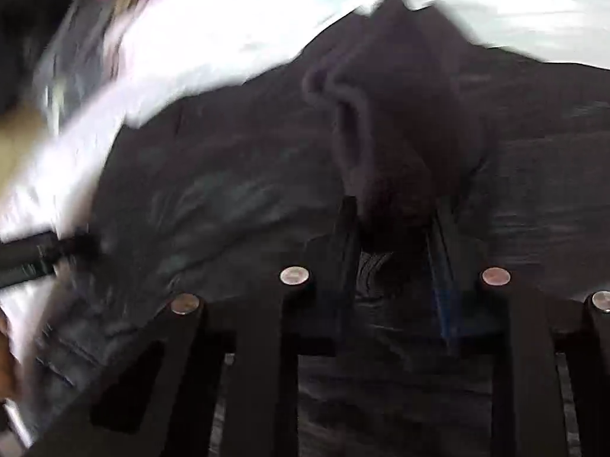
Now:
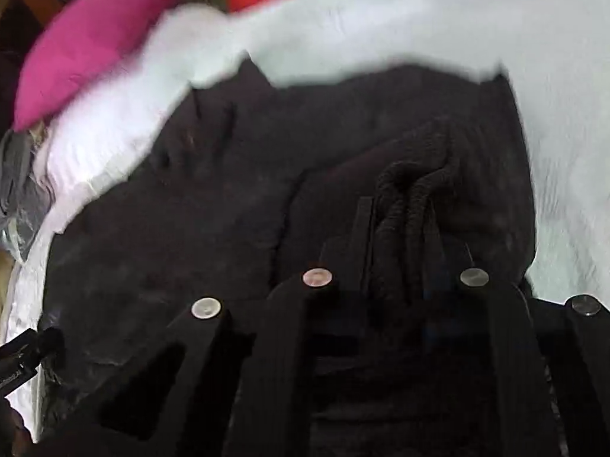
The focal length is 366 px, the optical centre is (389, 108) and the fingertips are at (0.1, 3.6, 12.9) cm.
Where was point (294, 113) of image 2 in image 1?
[508, 77]
